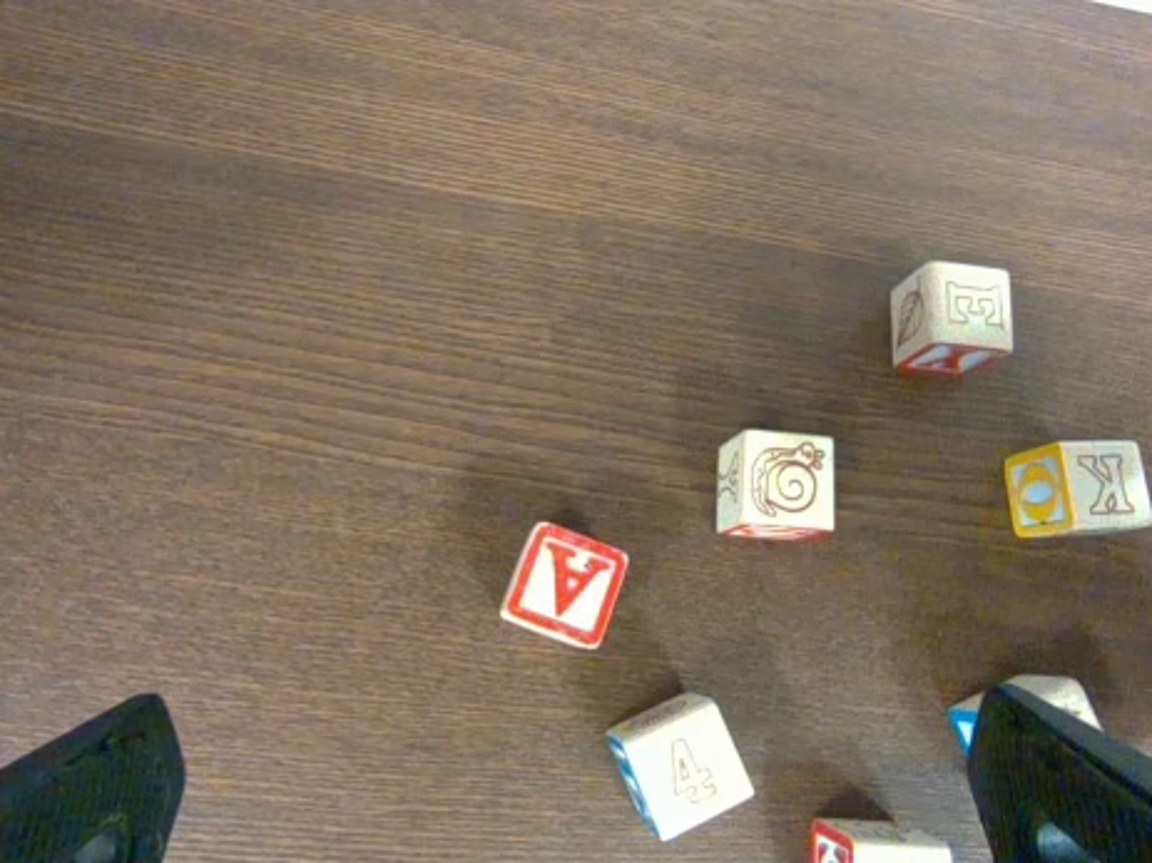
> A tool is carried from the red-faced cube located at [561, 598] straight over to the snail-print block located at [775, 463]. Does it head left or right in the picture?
right
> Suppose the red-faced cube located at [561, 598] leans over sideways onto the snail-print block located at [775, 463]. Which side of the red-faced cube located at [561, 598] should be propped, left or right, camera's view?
right
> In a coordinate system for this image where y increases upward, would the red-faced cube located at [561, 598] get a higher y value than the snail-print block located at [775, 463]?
no
